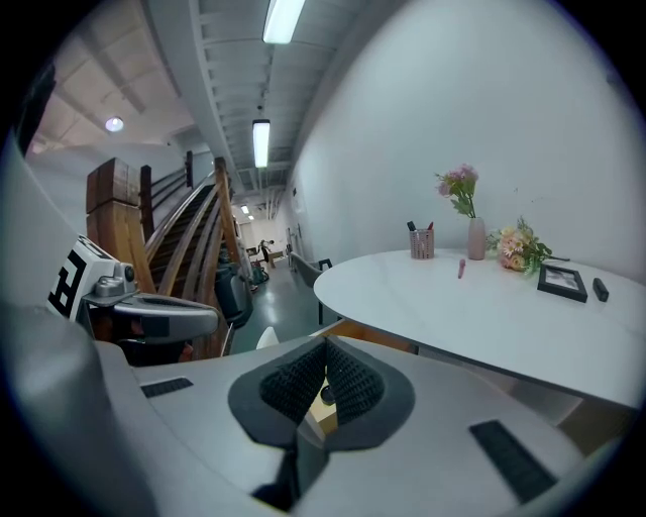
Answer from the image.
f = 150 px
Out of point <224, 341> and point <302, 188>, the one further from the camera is point <302, 188>.
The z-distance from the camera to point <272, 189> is 13ft.
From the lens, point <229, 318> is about 5ft away.
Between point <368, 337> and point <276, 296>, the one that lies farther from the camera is point <276, 296>.
